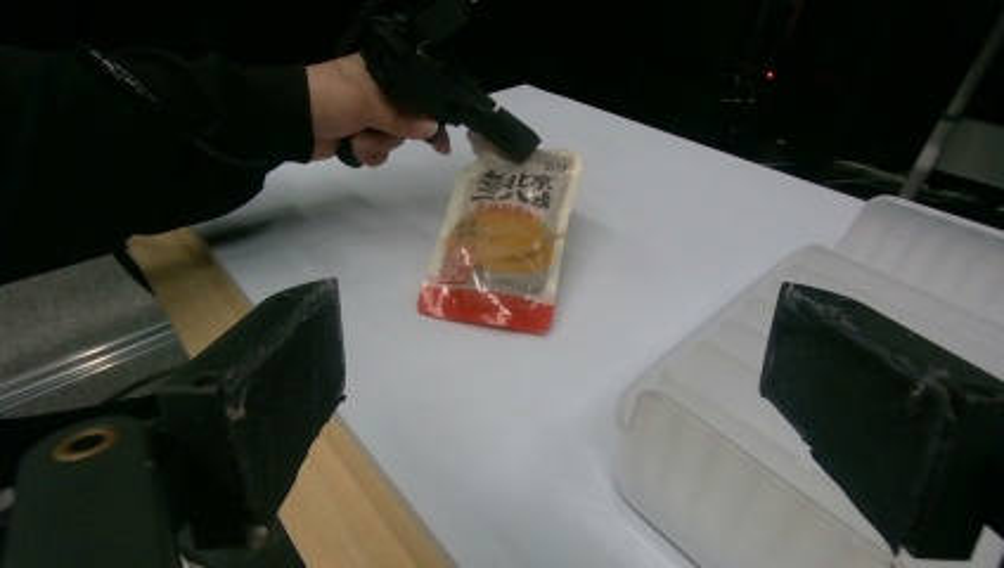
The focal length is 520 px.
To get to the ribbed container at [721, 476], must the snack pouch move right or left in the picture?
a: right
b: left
a
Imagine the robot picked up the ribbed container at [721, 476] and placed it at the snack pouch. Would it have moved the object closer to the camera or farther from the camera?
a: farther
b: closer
a
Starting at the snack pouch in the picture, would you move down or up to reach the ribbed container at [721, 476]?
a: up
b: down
b
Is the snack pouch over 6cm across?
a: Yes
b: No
a
